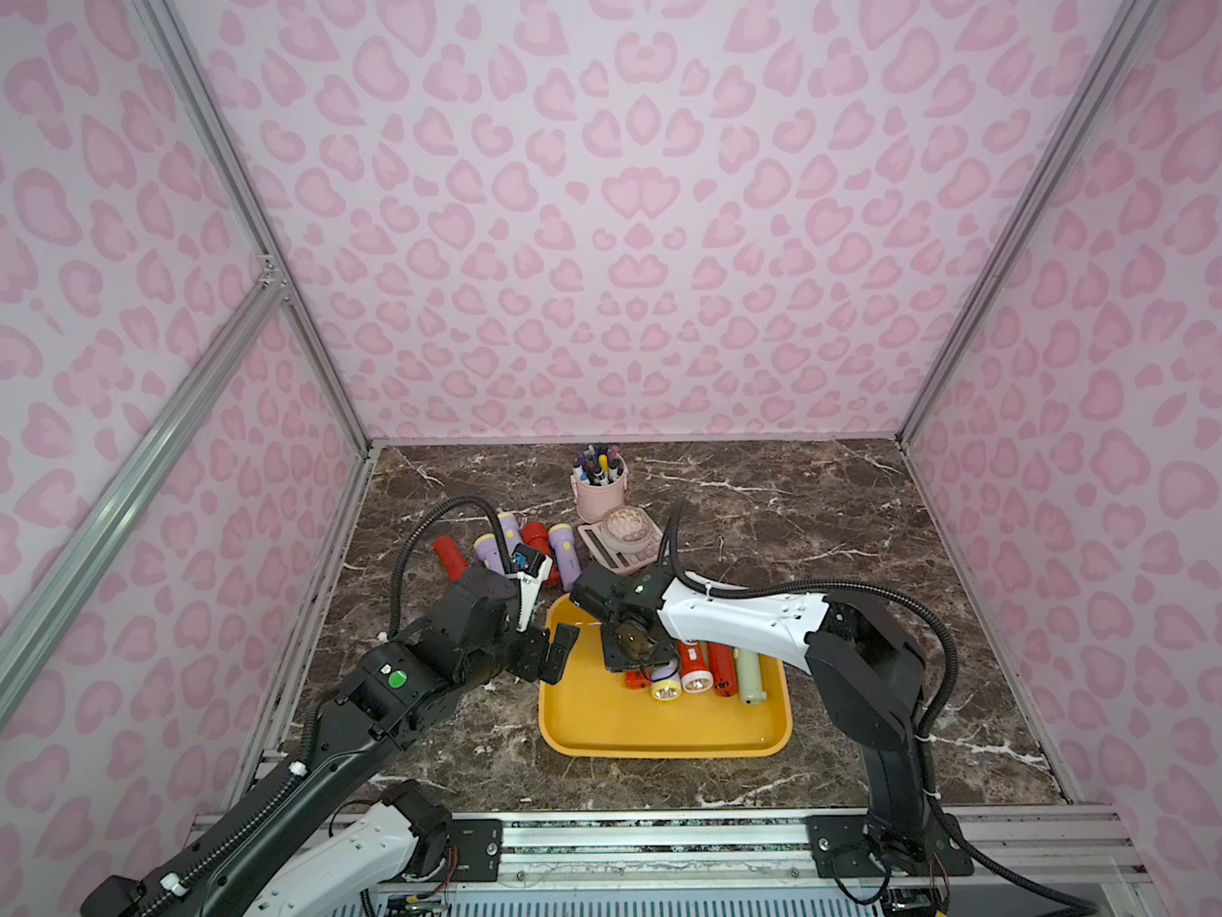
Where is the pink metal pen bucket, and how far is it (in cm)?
(596, 505), 107.4 cm
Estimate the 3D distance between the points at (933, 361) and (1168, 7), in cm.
54.5
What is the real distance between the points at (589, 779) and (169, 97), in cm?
106.3
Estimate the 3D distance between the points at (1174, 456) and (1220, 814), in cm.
41.2
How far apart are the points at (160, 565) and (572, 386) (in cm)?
73.0
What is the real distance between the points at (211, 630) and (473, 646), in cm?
51.8
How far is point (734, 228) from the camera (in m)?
0.934
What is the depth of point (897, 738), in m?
0.490
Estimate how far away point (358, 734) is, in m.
0.470
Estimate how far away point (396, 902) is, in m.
0.727
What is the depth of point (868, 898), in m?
0.700
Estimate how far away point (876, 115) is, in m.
0.811
